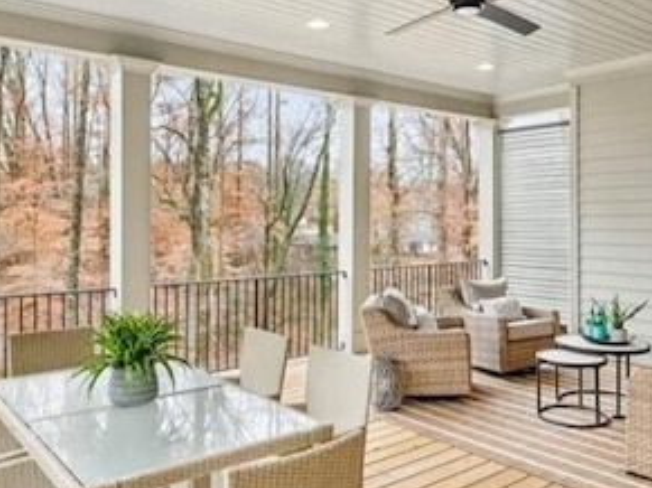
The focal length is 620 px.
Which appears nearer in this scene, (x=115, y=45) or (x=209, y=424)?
(x=209, y=424)

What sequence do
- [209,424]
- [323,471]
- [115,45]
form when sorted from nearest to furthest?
[323,471] < [209,424] < [115,45]

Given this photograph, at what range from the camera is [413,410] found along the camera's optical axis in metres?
4.70

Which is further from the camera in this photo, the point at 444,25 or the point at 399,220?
the point at 399,220

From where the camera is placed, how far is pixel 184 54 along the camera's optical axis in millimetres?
5176

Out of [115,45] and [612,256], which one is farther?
[612,256]

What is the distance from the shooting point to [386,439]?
4142 millimetres

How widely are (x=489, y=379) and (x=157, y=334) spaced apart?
374 centimetres

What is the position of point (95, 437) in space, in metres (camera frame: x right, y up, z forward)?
(-0.77, -0.65, 2.15)

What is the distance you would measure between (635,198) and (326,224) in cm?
411

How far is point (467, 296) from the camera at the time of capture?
6267 millimetres

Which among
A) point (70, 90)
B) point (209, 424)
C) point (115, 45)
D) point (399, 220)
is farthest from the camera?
point (399, 220)

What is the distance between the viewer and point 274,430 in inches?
87.7

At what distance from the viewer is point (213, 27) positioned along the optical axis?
4.94m

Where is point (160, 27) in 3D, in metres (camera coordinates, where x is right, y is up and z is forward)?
(-1.31, 1.74, 4.95)

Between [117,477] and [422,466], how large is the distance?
2291 millimetres

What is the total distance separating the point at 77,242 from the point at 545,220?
5321 mm

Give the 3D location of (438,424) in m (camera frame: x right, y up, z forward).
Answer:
(0.80, -1.26, 4.40)

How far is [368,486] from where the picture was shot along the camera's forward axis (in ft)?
11.2

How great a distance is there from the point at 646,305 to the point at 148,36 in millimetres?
4992

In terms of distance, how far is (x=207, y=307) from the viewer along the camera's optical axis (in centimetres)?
728

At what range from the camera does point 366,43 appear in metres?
5.34

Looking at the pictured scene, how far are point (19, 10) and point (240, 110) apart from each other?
3.84 m
